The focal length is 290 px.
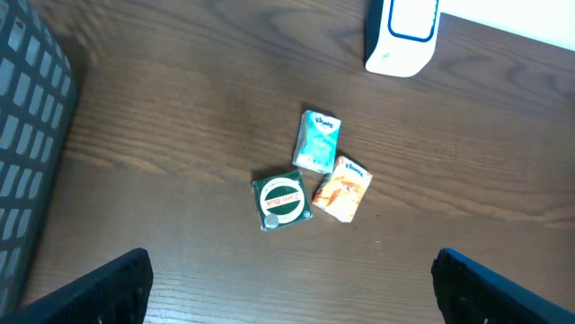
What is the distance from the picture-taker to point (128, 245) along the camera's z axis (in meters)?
0.337

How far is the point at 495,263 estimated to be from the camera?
441mm

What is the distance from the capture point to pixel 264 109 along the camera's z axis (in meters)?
0.405

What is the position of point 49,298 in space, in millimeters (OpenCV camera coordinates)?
(-55, 31, 66)

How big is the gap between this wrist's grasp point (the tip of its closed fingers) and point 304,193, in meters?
0.276

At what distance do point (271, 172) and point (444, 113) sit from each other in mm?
301

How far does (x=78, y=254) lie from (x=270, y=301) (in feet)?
0.746

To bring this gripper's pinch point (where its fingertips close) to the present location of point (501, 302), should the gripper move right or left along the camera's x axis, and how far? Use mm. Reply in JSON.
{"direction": "right", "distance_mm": 46}

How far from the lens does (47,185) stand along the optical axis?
0.320 meters

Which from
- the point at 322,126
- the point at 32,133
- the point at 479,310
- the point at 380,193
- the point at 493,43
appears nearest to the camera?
the point at 479,310

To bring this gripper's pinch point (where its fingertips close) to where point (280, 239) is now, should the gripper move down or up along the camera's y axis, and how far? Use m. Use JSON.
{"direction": "down", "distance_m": 0.065}

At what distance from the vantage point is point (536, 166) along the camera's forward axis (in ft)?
1.622

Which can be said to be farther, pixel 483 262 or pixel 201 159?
pixel 483 262

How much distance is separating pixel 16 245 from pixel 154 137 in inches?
6.69

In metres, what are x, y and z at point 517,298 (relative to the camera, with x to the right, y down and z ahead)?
(0.048, 0.029, 0.062)

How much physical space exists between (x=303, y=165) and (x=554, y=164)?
1.517 ft

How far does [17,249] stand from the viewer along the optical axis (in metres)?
0.283

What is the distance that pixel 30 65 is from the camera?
0.247 metres

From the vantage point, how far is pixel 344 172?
1.251 ft

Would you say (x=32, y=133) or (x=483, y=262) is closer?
(x=32, y=133)

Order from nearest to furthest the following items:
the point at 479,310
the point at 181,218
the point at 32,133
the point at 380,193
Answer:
the point at 479,310 < the point at 32,133 < the point at 181,218 < the point at 380,193

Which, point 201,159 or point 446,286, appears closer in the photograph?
point 446,286

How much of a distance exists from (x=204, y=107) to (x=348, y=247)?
0.268 m

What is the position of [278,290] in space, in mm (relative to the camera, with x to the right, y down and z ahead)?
(-14, 159, 365)

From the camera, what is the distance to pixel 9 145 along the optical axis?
0.238m

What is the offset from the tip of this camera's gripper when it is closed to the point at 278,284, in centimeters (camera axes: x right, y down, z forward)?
(-1.4, 11.9, 27.0)

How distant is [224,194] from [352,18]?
1.126 feet
